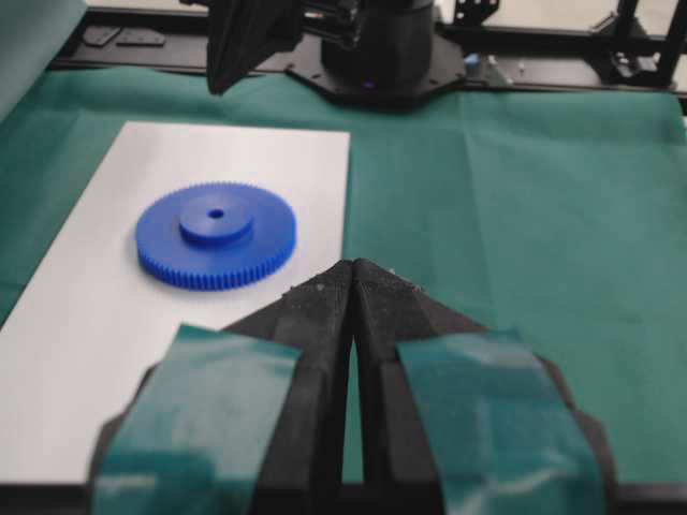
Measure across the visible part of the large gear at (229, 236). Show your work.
Physical size ≈ 11.6 cm
Edge pixels: (136, 236), (295, 236)
Apparent size = 295 − 136 = 159 px
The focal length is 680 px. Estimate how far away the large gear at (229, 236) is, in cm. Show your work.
Distance from the camera = focal length × physical size ÷ apparent size = 680 × 11.6 ÷ 159 = 49.6 cm
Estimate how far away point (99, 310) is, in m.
0.456
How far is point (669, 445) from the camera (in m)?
0.383
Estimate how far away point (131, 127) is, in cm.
65.6
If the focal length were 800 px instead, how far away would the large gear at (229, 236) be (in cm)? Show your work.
Distance from the camera = focal length × physical size ÷ apparent size = 800 × 11.6 ÷ 159 = 58.4 cm
